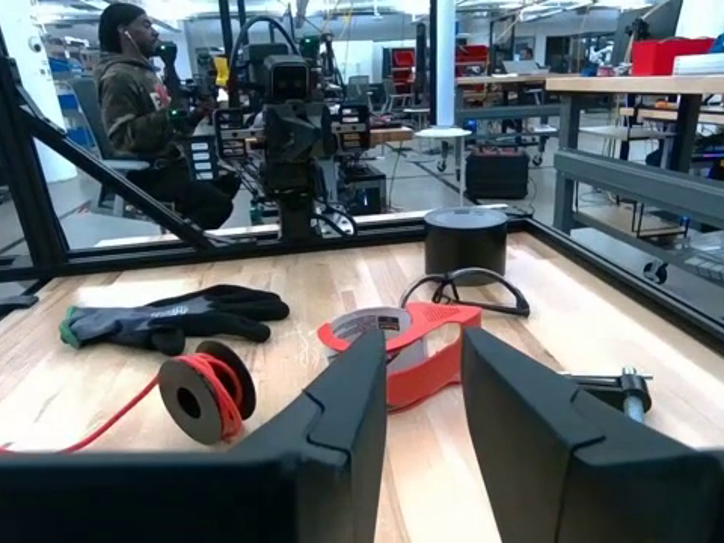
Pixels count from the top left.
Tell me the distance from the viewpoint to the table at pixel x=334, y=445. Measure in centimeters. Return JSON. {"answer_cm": 5.9}
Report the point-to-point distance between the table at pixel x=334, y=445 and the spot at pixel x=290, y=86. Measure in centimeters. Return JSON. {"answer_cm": 58.0}
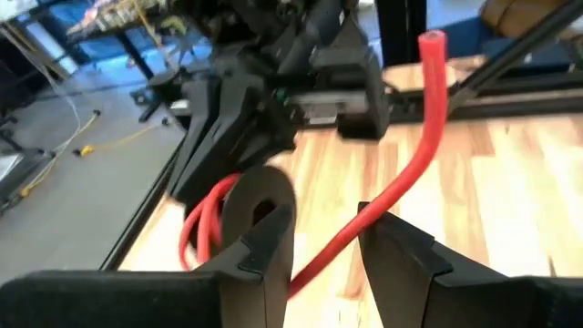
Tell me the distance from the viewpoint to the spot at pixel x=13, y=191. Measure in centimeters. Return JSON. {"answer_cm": 248.9}
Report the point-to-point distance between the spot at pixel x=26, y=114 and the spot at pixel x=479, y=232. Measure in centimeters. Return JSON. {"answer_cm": 514.8}
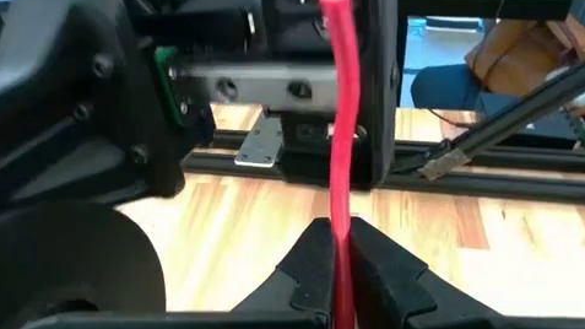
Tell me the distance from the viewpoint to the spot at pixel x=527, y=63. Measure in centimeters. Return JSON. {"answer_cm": 103.1}
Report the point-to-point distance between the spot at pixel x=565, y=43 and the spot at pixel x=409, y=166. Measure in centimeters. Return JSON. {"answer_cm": 77.5}
